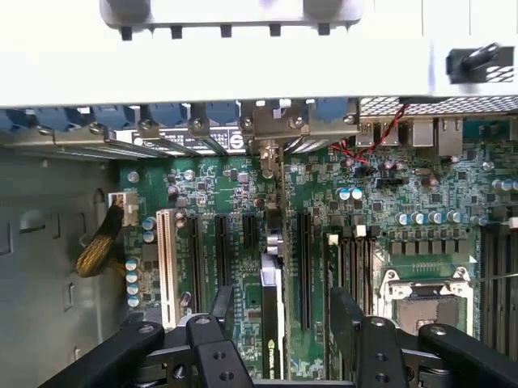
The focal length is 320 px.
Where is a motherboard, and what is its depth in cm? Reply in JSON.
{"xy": [385, 225], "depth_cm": 24.3}
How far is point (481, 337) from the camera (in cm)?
25.1
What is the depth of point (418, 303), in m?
0.245
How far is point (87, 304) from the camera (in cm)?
19.9
